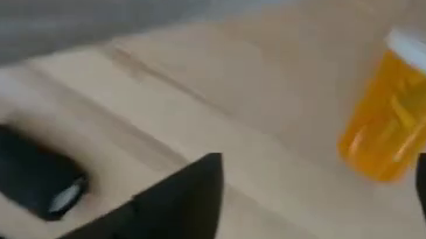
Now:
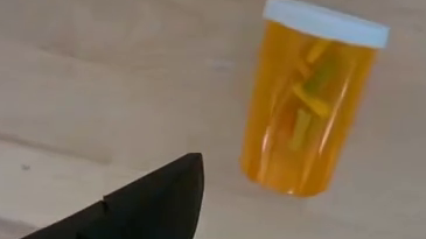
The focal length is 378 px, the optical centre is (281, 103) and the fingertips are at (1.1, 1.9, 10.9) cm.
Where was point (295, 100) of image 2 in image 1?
[390, 110]
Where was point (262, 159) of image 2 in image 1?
[352, 146]
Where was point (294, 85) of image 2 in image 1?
[393, 99]
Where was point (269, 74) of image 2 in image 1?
[379, 85]
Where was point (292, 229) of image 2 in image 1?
[361, 202]
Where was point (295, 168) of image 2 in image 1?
[376, 159]
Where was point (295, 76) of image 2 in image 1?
[397, 92]
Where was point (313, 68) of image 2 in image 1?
[410, 90]
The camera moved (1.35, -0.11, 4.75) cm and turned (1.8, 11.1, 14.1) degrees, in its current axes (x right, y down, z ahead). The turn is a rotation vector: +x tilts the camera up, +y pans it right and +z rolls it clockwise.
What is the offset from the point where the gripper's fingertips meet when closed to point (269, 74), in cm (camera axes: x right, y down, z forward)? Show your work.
Match in image 1: (379, 85)
Lens distortion: small
With the camera's turn undone = (379, 85) rotated by (-1.8, -11.1, -14.1) degrees = (299, 83)
Shift in x = 299 - 269 = 30 px
Pixels from centre = 299 - 281 = 18 px
Depth = (focal length · move right - pixels from centre · move ahead) / shift = (378 · 1.35 - 18 · 4.75) / 30 = (510.3 - 85.5) / 30 = 424.8 / 30 = 14.2 cm
Right of the camera = (x - centre x) · depth / focal length = (269 - 281) · 14.2 / 378 = -0.5 cm
Down from the camera = (y - centre y) · depth / focal length = (74 - 103) · 14.2 / 378 = -1.1 cm
From the fingertips = (right, down, depth) - fingertips = (-0.5, -1.1, 14.2) - (1.1, 1.9, 10.9) = (-1.6, -3.0, 3.3) cm
Between the fingers? no
